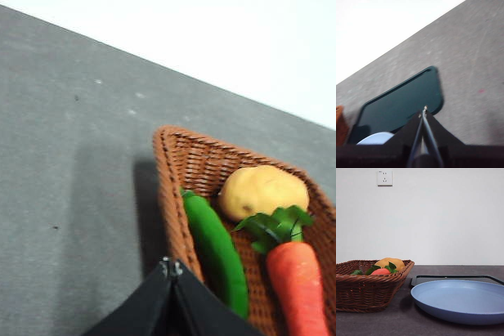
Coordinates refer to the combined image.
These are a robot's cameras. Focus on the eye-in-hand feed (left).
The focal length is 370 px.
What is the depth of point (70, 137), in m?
0.401
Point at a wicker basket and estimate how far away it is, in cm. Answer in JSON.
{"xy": [174, 191], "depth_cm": 28.1}
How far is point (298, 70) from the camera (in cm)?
80.0
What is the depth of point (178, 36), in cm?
71.8
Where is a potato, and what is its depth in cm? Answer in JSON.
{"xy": [264, 191], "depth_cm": 34.7}
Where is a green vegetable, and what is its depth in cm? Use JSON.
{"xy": [215, 248], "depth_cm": 29.0}
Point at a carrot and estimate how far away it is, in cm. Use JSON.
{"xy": [296, 283], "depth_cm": 28.8}
